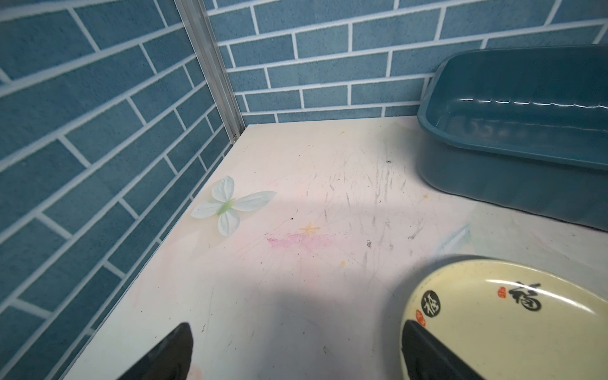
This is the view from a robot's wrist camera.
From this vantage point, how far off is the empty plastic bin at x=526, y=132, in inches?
Approx. 11 in

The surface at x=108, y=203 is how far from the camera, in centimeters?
Approx. 28 cm

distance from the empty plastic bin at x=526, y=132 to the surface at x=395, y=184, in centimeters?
Approx. 19 cm

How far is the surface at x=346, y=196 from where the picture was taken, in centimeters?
Approx. 26 cm

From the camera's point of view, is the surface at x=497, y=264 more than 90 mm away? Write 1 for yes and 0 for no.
1

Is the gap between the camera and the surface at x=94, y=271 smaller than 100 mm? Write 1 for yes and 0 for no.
0

